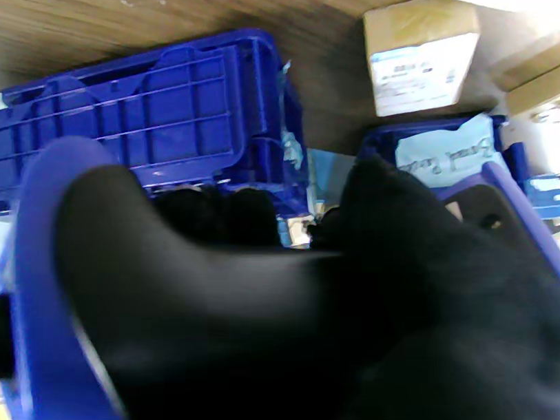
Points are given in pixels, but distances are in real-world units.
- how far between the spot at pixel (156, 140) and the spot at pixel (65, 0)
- About 124 millimetres.
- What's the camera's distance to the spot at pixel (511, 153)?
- About 565 millimetres.
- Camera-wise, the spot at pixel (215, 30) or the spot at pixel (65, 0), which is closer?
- The spot at pixel (65, 0).
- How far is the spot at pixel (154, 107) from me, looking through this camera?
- About 280 millimetres.
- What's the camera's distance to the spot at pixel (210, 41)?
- About 307 millimetres.
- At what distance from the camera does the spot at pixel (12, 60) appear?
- About 319 millimetres.
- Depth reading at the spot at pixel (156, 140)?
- About 280 millimetres.
